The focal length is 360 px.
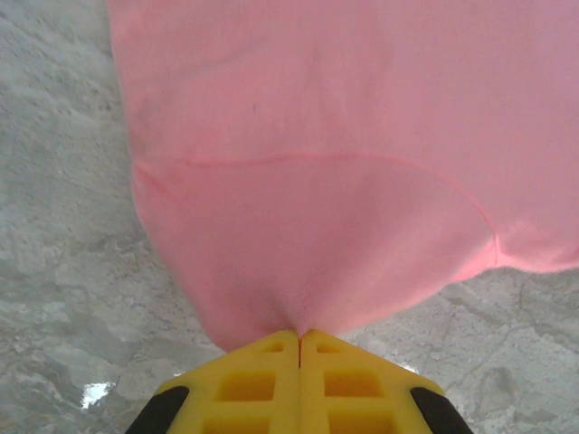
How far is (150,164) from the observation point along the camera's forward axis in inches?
7.04

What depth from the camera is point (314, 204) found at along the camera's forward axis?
0.627 feet

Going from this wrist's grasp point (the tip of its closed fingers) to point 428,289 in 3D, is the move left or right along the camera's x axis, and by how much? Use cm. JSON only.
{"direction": "right", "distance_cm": 7.5}

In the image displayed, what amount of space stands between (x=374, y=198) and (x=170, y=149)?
0.364 feet

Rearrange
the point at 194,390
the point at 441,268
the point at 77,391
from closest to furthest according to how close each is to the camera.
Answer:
the point at 194,390, the point at 77,391, the point at 441,268

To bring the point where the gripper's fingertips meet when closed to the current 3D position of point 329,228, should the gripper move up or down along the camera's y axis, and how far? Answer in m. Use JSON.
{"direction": "up", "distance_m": 0.029}

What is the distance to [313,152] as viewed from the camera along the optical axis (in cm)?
19.7

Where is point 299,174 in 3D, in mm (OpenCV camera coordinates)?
(3, -24, 194)

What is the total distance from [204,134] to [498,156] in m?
0.18

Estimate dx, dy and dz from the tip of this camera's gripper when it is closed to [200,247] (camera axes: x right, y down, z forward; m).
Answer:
(-0.048, -0.020, 0.083)

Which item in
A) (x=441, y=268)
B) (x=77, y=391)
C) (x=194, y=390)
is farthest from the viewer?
(x=441, y=268)

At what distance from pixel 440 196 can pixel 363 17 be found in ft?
0.37

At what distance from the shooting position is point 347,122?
0.20 m

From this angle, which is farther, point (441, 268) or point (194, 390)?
point (441, 268)

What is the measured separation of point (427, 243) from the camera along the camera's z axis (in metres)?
0.20

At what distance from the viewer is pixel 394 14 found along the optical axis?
204 mm

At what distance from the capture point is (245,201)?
18.5 cm

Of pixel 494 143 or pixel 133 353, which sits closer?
pixel 133 353

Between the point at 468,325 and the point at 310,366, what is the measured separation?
0.633 ft

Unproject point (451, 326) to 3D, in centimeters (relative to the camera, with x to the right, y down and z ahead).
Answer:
(10.0, 6.9, 22.4)

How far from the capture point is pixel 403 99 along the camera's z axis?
0.21m

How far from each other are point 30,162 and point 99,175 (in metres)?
0.03

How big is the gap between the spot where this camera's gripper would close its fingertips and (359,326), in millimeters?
123

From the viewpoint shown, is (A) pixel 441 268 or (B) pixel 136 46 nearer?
(B) pixel 136 46

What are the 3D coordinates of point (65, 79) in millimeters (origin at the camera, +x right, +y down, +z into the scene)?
(-114, -69, 175)

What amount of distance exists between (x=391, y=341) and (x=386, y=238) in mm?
67

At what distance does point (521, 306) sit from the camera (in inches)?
9.38
